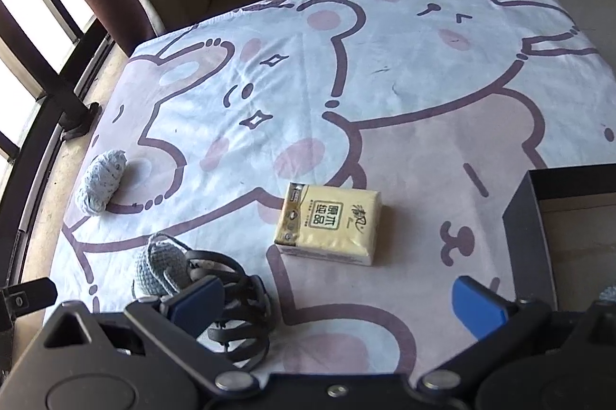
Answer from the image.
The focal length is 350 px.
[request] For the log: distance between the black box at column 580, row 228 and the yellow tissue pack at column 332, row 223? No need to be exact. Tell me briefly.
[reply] Approximately 21 cm.
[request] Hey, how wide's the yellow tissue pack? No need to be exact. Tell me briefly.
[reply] Maybe 7 cm.
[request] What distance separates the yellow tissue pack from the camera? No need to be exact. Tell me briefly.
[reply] About 26 cm from the camera.
